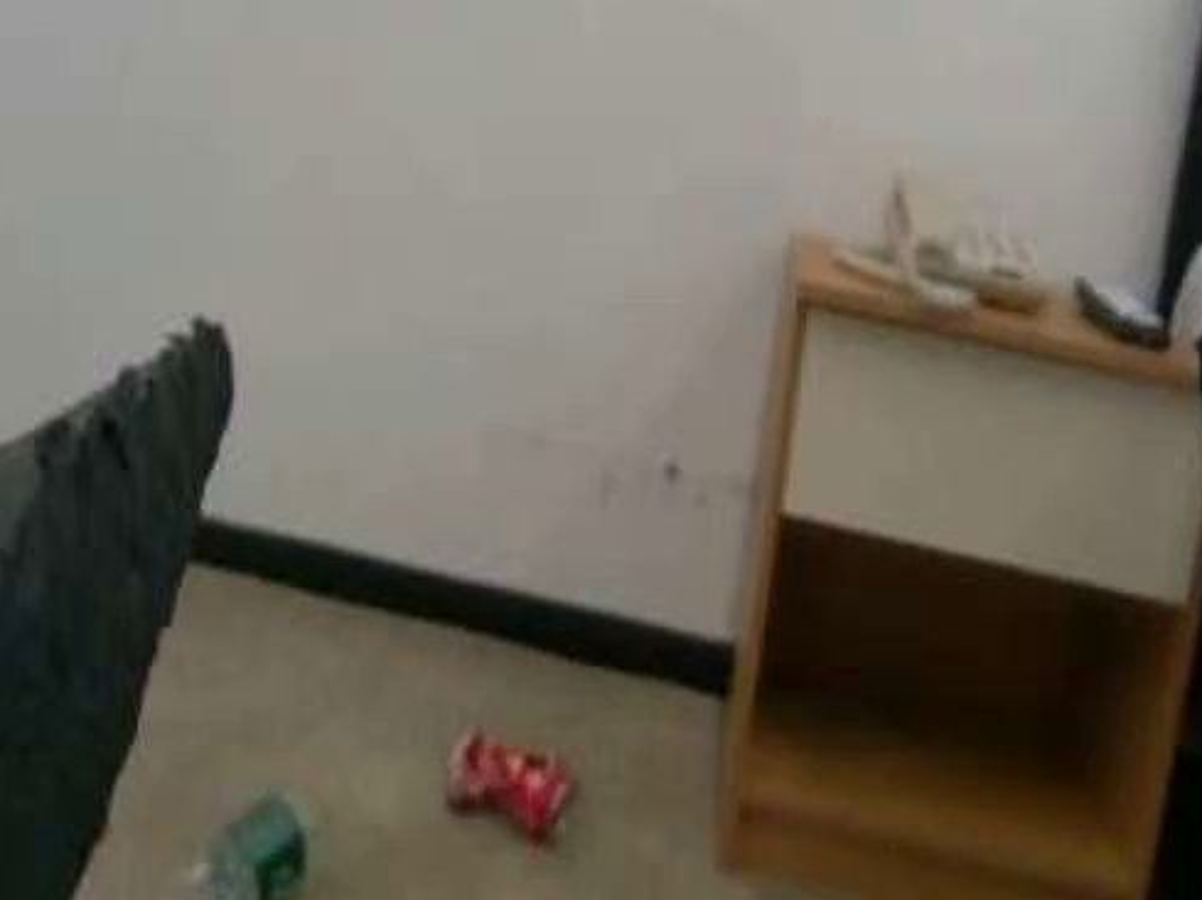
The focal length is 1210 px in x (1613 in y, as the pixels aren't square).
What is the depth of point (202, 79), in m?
1.469
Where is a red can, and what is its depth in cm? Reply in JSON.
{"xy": [514, 778], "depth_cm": 117.7}
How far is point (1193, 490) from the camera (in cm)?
106.6
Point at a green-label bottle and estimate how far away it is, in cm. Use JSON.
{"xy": [224, 881], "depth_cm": 96.2}
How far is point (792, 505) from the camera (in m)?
1.123
